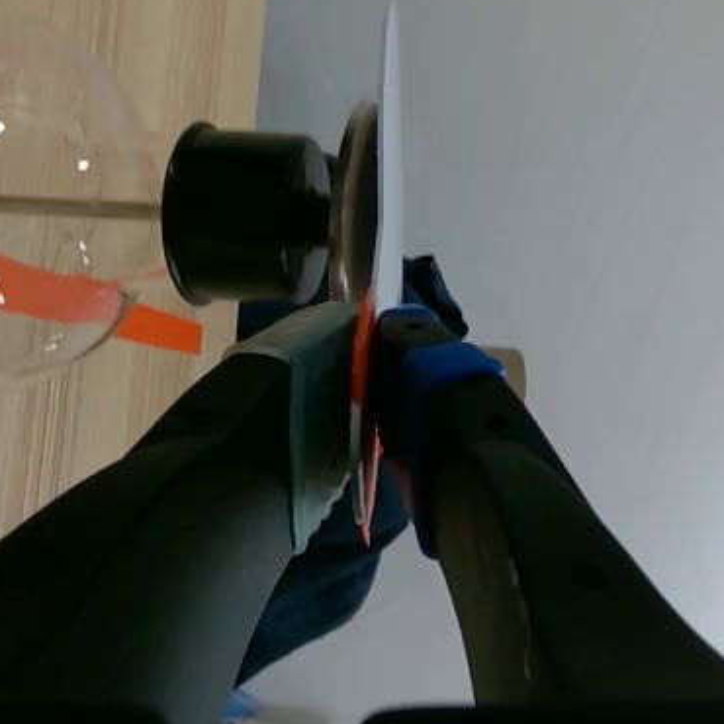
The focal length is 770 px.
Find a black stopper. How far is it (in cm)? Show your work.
Position in the image: (245, 200)
Edge pixels: (245, 132), (245, 298)
Size in pixels = 298 - 132 = 166 px
Real size ≈ 3.4 cm
Depth = focal length × real size / size in pixels = 770 × 3.4 / 166 = 15.8 cm
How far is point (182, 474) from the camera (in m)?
0.078
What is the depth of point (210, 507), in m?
0.080
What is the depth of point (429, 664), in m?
1.782
